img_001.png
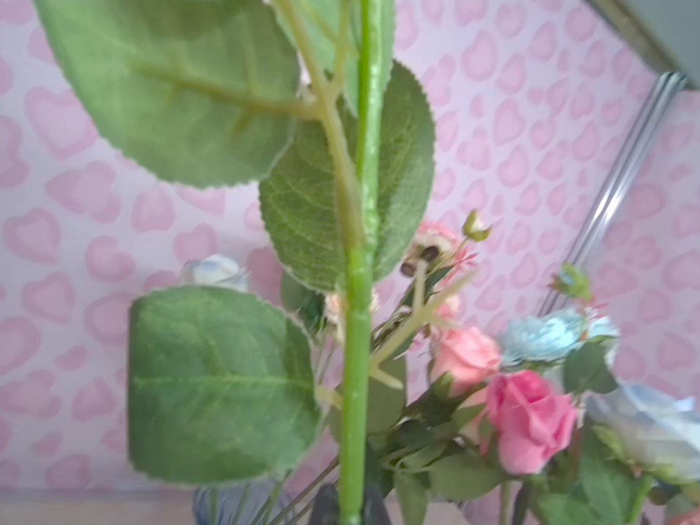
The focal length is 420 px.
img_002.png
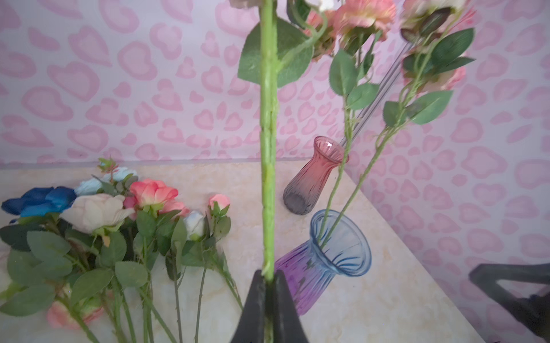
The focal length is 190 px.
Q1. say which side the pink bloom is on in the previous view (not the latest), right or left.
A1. right

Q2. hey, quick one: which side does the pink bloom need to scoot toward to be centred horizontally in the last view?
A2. right

